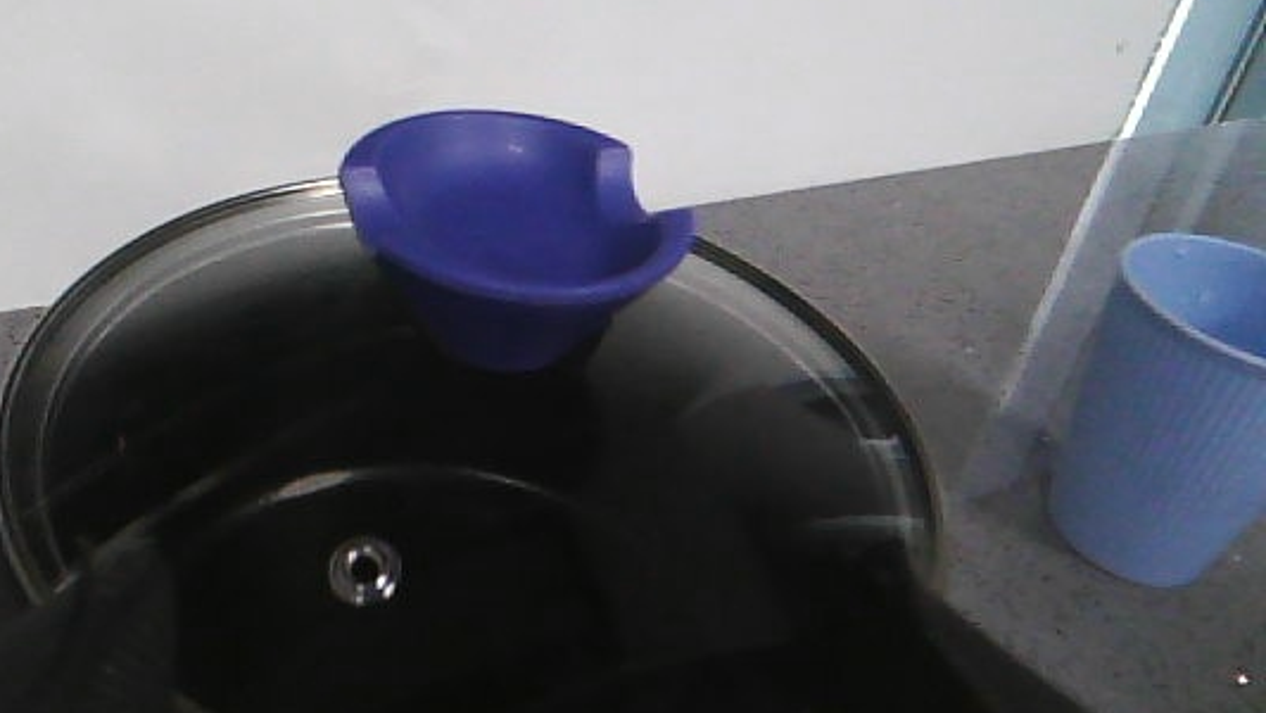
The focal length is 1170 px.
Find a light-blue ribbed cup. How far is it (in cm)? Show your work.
Pixel: (1157, 483)
Endpoints: (1157, 236), (1157, 585)
Span in pixels = 585 − 236 = 349 px
Physical span ≈ 12.0 cm
Depth = focal length × physical span / span in pixels = 1170 × 12.0 / 349 = 40.2 cm
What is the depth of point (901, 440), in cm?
22.2
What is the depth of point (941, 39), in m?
0.611
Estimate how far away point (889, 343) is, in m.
0.522
